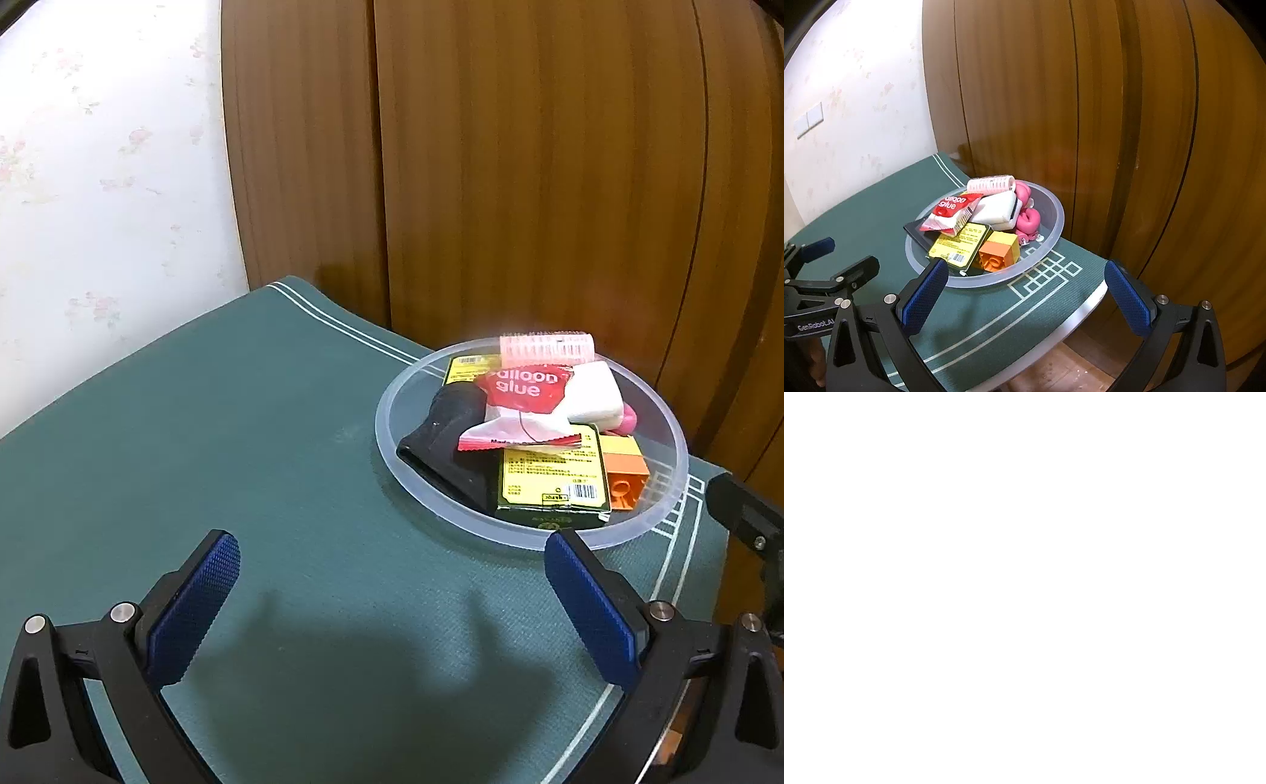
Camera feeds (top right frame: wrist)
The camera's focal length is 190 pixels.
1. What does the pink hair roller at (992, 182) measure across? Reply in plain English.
It measures about 0.9 inches.
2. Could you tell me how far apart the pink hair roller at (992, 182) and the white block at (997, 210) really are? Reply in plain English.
Roughly 1.6 inches in a straight line.
